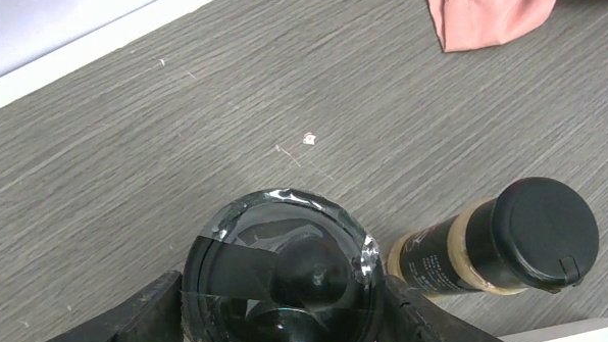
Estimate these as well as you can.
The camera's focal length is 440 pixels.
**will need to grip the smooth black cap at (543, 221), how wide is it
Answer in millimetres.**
about 40 millimetres

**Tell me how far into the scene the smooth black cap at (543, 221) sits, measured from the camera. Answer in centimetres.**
about 15.4 centimetres

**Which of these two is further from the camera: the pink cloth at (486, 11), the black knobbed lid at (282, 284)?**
the pink cloth

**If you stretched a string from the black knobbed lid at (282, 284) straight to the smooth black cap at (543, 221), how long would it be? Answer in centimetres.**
about 9.8 centimetres

